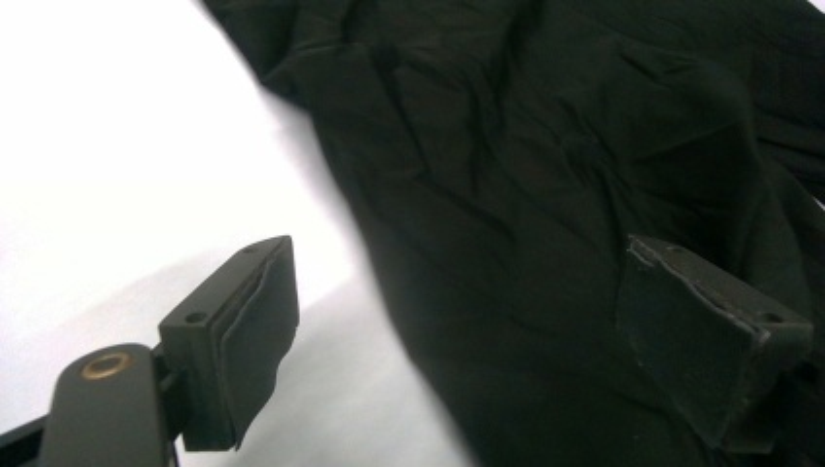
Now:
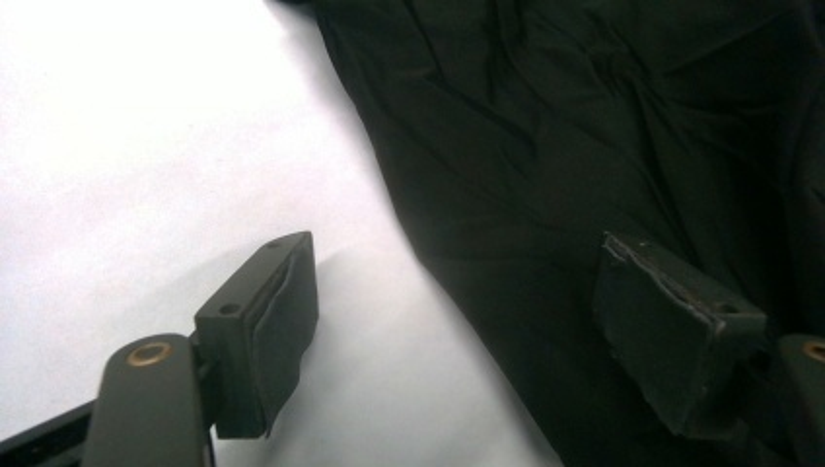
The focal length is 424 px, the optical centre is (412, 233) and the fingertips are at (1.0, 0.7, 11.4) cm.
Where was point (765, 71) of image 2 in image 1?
[717, 169]
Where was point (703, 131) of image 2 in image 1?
[665, 219]
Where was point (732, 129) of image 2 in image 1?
[690, 220]
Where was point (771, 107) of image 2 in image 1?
[723, 211]
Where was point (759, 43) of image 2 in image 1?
[711, 144]
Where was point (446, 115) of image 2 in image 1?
[432, 208]
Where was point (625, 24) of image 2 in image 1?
[595, 113]
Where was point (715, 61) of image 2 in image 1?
[674, 153]
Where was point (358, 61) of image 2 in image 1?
[351, 163]
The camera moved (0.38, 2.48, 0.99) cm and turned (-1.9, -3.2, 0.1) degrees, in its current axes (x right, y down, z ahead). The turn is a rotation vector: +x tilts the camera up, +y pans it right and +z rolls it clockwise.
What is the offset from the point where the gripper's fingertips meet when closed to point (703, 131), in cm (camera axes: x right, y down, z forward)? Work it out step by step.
Match in image 1: (665, 219)
Lens distortion: small
Without the rotation = (665, 219) rotated by (1.9, 3.2, -0.1) degrees = (699, 204)
Parallax in y = 204 − 131 = 73 px
Pixels from centre = 204 − 233 = -29 px
Depth = (focal length × move down − pixels from centre × move ahead) / parallax = (424 × 2.48 − (-29) × 0.99) / 73 = (1051.52 − (-28.71)) / 73 = 1080.23 / 73 = 14.8 cm
Right of the camera = (x − centre x) × depth / focal length = (703 − 412) × 14.8 / 424 = 10.2 cm
Down from the camera = (y − centre y) × depth / focal length = (131 − 233) × 14.8 / 424 = -3.6 cm
From the fingertips = (right, down, depth) − fingertips = (10.2, -3.6, 14.8) − (1.0, 0.7, 11.4) = (9.2, -4.3, 3.4) cm
Between the fingers? no
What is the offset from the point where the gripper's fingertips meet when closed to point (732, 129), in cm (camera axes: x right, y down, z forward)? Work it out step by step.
Match in image 1: (690, 220)
Lens distortion: small
Without the rotation = (690, 220) rotated by (1.9, 3.2, -0.1) degrees = (726, 205)
Parallax in y = 205 − 129 = 76 px
Pixels from centre = 205 − 233 = -28 px
Depth = (focal length × move down − pixels from centre × move ahead) / parallax = (424 × 2.48 − (-28) × 0.99) / 76 = (1051.52 − (-27.72)) / 76 = 1079.24 / 76 = 14.2 cm
Right of the camera = (x − centre x) × depth / focal length = (732 − 412) × 14.2 / 424 = 10.7 cm
Down from the camera = (y − centre y) × depth / focal length = (129 − 233) × 14.2 / 424 = -3.5 cm
From the fingertips = (right, down, depth) − fingertips = (10.7, -3.5, 14.2) − (1.0, 0.7, 11.4) = (9.7, -4.2, 2.8) cm
Between the fingers? no
